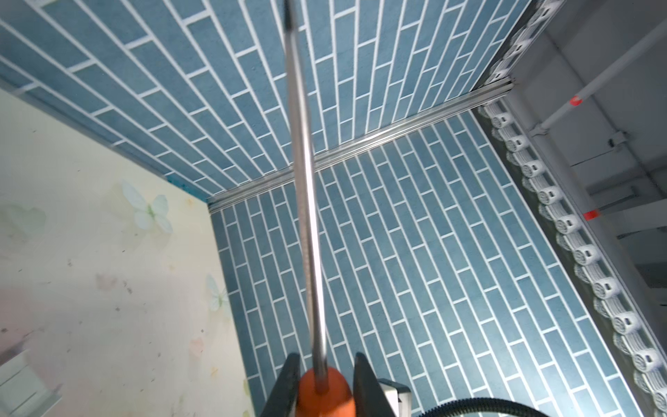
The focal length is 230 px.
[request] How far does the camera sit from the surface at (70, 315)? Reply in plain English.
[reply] The surface at (70, 315) appears at a camera distance of 263 millimetres.
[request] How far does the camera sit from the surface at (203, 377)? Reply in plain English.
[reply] The surface at (203, 377) appears at a camera distance of 430 millimetres.
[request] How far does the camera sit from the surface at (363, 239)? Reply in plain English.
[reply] The surface at (363, 239) appears at a camera distance of 658 millimetres.
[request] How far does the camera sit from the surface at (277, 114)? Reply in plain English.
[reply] The surface at (277, 114) appears at a camera distance of 500 millimetres.
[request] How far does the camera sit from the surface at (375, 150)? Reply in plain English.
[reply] The surface at (375, 150) appears at a camera distance of 708 millimetres.
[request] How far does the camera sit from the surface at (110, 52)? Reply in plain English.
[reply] The surface at (110, 52) appears at a camera distance of 307 millimetres.
